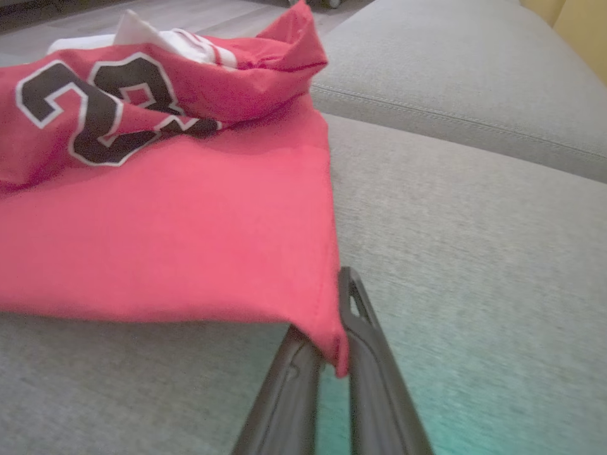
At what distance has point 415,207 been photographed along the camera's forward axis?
190 mm

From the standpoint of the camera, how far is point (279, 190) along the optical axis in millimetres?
158

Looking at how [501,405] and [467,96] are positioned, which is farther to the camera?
[467,96]

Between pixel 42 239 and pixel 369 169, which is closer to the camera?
pixel 42 239

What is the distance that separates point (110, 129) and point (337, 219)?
134 millimetres

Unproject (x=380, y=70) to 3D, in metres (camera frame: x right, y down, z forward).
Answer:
(0.107, -0.217, 0.440)

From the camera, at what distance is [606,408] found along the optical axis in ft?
0.35

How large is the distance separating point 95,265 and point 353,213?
12.6 cm

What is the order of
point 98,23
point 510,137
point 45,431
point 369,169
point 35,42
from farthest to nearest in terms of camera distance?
point 98,23 → point 35,42 → point 510,137 → point 369,169 → point 45,431

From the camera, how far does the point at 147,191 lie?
162mm

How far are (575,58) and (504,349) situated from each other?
30.29 inches

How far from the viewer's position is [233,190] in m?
0.16

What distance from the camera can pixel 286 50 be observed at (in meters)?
0.20

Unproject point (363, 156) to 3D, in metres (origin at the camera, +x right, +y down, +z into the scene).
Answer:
(0.044, -0.052, 0.233)

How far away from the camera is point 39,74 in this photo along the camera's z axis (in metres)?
0.17

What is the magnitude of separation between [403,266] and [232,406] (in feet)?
0.32

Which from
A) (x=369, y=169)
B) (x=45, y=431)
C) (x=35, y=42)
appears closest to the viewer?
(x=45, y=431)

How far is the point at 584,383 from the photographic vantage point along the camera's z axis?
0.11m

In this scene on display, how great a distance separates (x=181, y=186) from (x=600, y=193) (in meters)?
0.31

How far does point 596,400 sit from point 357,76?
1.420 feet

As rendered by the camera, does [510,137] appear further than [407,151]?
Yes

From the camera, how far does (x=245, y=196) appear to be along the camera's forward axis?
156 mm

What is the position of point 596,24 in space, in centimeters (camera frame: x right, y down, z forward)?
(72.5, -51.0, 71.9)
